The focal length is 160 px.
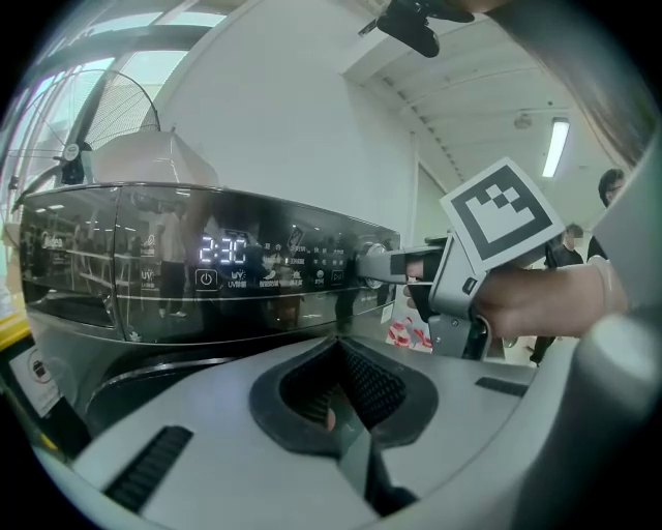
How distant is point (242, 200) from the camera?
0.12 meters

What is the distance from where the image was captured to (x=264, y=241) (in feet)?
0.43

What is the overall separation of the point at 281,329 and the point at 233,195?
13.3 centimetres

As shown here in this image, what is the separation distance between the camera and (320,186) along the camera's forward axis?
97.1cm

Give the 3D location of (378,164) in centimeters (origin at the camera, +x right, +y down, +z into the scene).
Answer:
(40.6, -91.0, 126.8)

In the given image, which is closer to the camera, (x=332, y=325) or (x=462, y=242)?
(x=462, y=242)

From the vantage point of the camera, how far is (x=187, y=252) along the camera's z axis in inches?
3.66

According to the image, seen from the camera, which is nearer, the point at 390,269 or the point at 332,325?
the point at 390,269

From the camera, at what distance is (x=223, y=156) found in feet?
2.00

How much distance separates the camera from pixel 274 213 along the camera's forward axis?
134mm

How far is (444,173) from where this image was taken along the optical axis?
239.2 centimetres

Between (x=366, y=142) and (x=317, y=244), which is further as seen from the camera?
(x=366, y=142)

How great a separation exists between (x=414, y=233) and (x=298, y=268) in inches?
90.49

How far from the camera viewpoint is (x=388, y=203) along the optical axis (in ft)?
4.68

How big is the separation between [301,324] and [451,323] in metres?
0.14

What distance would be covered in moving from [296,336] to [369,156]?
4.873 ft

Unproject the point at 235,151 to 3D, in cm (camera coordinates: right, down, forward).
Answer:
(-51.7, -58.6, 63.8)
